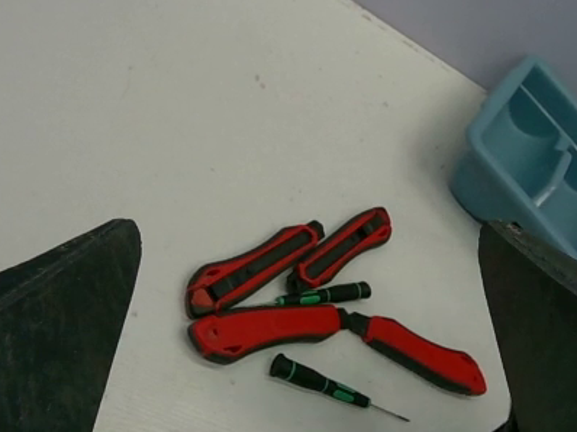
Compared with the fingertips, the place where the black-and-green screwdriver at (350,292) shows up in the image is lower.
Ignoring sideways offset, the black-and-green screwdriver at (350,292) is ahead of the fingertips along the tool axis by 6.4 inches.
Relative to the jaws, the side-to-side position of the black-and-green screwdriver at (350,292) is 1.0 inches right.
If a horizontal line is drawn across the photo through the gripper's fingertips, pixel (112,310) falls below it.
